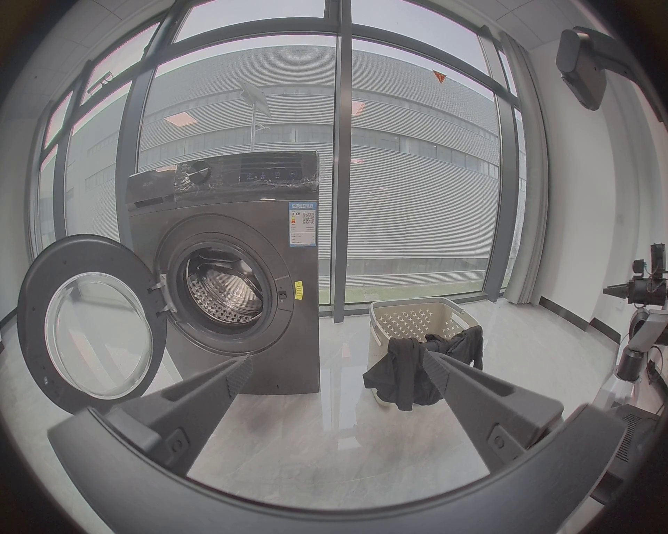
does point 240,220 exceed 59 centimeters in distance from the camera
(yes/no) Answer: no
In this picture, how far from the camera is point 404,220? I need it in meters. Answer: It's 1.134 meters away.
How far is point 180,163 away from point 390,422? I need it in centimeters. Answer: That's roughly 103.4 centimeters.
